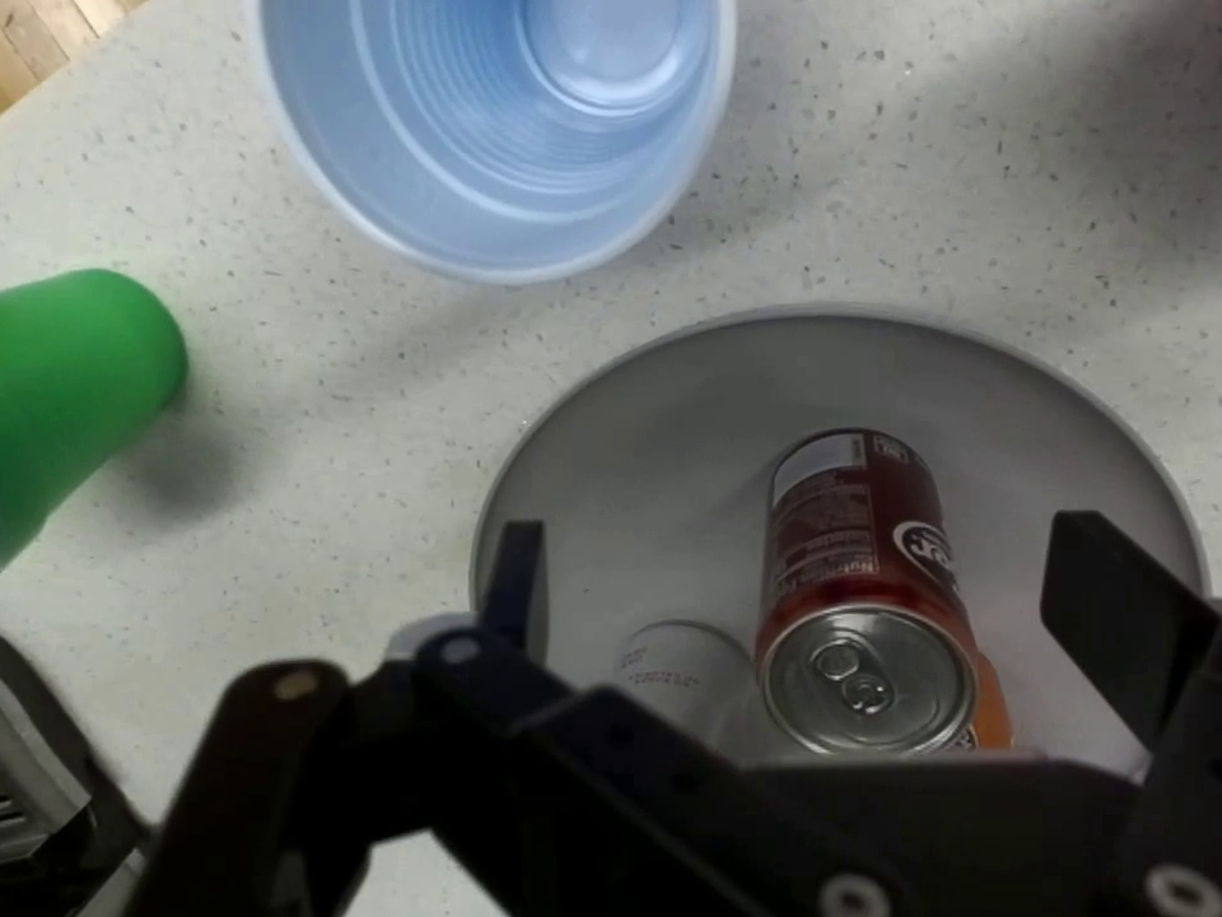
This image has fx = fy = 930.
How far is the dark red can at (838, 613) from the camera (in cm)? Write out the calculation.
Real span: about 5.6 cm
Opposite edges: (755, 641), (955, 576)
Span in the image = sqrt((955 - 755)^2 + (641 - 576)^2) = 210 px
Distance from the camera = focal length * real span / span in the image = 930 * 5.6 / 210 = 24.8 cm
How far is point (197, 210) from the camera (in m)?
0.327
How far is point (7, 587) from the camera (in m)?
0.439
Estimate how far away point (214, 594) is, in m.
0.415
